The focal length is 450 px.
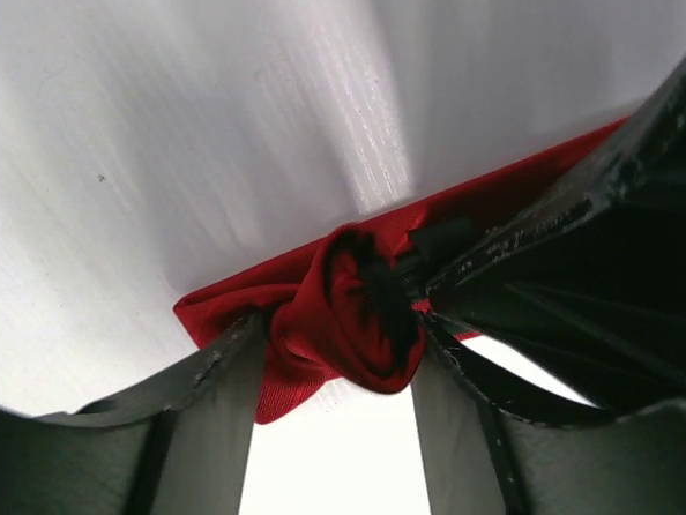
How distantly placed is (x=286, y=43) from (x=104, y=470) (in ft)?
0.347

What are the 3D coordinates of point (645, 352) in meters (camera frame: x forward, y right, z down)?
(0.084, 0.057, 0.018)

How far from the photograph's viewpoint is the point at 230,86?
0.122 metres

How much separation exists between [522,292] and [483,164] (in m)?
0.046

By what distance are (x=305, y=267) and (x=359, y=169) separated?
3.4 cm

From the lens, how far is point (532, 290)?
0.339ft

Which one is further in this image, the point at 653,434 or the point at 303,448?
the point at 303,448

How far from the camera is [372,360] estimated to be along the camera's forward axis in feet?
0.354

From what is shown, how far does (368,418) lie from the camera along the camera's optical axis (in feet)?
0.589

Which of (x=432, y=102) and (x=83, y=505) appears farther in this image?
(x=432, y=102)

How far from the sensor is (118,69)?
118 mm

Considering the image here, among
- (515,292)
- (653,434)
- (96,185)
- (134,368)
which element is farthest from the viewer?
(134,368)

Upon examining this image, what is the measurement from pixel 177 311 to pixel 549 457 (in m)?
0.123

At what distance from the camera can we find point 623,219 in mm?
77

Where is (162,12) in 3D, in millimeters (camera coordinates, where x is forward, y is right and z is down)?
(113, -46, -62)

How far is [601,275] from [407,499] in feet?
0.533

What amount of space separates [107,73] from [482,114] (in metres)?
0.103

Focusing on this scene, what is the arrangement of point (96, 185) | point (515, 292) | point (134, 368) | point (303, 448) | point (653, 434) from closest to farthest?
point (653, 434)
point (515, 292)
point (96, 185)
point (134, 368)
point (303, 448)

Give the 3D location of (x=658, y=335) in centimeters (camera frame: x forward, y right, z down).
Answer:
(8.3, 5.8, 1.4)

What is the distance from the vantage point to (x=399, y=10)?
0.382ft

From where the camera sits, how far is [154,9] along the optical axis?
0.113m

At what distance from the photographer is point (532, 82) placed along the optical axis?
12.6cm
